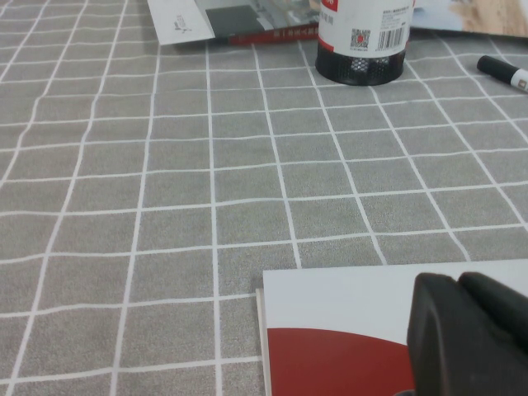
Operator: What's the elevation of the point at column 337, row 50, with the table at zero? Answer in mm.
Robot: About 28 mm.
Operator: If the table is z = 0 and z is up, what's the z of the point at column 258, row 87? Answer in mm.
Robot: About 0 mm.
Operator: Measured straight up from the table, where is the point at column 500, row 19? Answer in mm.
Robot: About 17 mm.
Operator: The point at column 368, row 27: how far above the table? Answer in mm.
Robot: About 52 mm.
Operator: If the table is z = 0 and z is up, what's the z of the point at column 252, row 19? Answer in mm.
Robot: About 21 mm.
